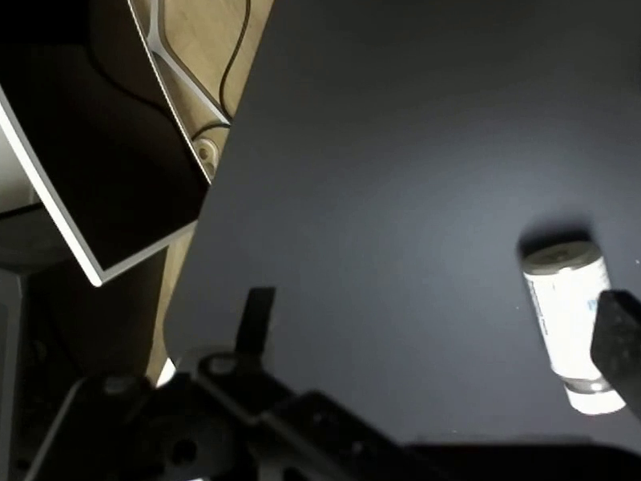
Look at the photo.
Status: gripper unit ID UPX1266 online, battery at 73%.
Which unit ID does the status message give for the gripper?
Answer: The gripper's unit ID is UPX1266.
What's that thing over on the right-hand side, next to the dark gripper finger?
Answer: It's a small cylindrical container, like a can or bottle, with a white label.
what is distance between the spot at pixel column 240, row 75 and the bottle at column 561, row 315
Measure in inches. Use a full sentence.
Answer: Taking depth into account, the spot at pixel column 240, row 75 and the bottle at column 561, row 315 are 40.8 inches apart.
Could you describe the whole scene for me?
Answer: A dark, smooth tabletop fills most of the view, with a white-labelled cylindrical container lying on the right. Black gripper parts reach in from the bottom and right edges. At the upper left, a dark screen-like panel with a silvery edge sits beside a wooden surface with a black cable.
